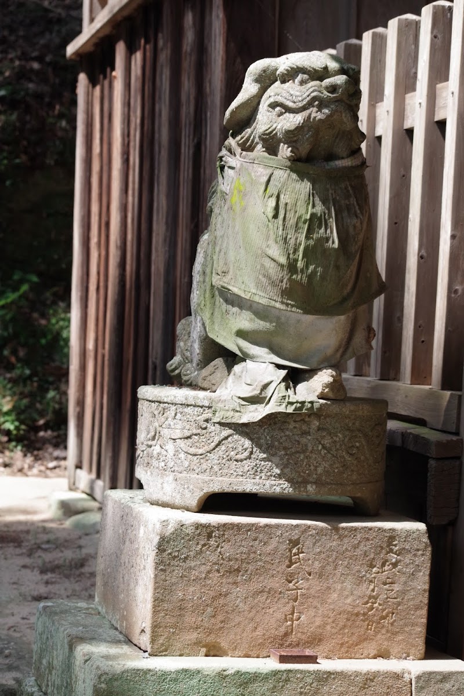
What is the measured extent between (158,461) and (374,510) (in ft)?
2.42

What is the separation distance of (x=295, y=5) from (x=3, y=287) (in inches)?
376

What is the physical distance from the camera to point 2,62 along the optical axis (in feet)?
64.2

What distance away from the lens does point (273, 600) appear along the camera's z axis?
17.2 feet

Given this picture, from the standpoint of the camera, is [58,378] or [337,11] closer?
[337,11]

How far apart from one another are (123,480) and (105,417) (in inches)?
30.8

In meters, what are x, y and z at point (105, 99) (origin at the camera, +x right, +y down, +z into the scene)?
(-0.91, -1.79, 12.31)

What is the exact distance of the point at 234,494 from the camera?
618cm

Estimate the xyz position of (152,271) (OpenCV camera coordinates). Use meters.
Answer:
(-0.49, -0.47, 10.44)

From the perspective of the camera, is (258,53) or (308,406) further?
(258,53)

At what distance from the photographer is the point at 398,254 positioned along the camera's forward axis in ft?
23.4

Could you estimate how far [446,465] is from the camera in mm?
5937

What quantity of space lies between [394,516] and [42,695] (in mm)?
1371

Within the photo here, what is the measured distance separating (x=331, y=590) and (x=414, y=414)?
4.52 ft

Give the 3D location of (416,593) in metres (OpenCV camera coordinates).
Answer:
(0.59, 0.78, 5.43)

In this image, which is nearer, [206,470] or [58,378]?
[206,470]

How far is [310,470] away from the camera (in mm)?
5319

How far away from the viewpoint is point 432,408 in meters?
6.31

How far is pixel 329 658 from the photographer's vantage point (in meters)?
5.32

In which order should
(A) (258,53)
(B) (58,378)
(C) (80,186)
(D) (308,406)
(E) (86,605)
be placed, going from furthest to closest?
(B) (58,378) → (C) (80,186) → (A) (258,53) → (E) (86,605) → (D) (308,406)

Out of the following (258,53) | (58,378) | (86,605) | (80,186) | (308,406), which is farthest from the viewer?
(58,378)

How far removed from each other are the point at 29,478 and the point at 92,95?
349 centimetres

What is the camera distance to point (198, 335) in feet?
19.1
